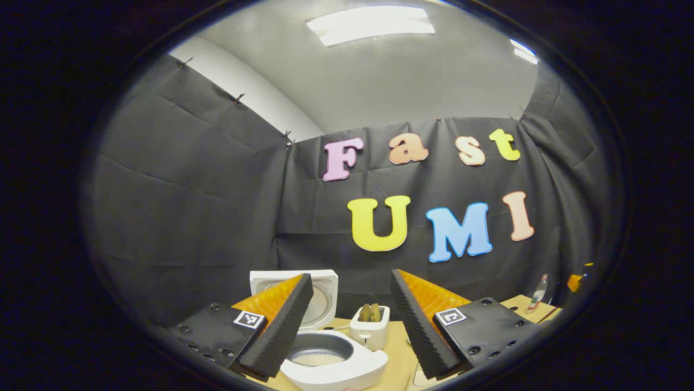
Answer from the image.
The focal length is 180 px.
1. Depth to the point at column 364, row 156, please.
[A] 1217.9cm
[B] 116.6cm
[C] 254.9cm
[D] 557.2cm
B
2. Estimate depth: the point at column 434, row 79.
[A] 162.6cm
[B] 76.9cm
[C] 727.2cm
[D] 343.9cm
A
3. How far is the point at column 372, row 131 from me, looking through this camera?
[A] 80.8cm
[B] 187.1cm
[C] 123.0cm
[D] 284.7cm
C
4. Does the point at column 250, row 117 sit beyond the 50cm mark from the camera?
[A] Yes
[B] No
A
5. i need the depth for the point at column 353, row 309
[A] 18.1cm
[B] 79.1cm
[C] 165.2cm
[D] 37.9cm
B
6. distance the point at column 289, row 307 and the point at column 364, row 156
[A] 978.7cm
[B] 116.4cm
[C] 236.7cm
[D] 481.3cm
B
